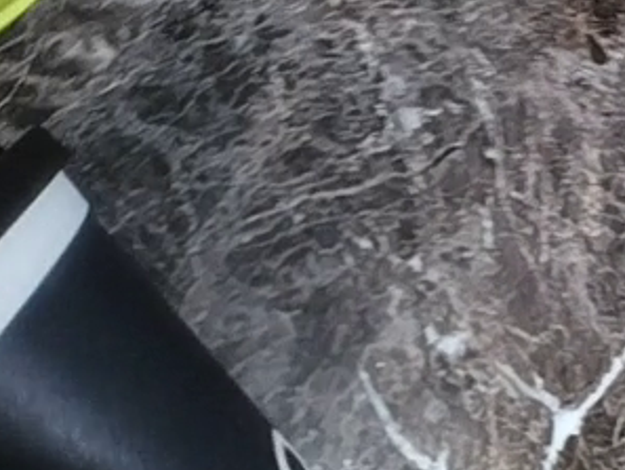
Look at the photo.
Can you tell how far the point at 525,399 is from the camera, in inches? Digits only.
10.1
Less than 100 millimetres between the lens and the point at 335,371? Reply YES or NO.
NO
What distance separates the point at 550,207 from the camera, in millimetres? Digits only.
284
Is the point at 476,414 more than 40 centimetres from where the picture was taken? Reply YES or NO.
NO
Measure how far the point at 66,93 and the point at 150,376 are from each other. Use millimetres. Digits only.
109
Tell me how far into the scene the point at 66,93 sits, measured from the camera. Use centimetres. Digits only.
19.5
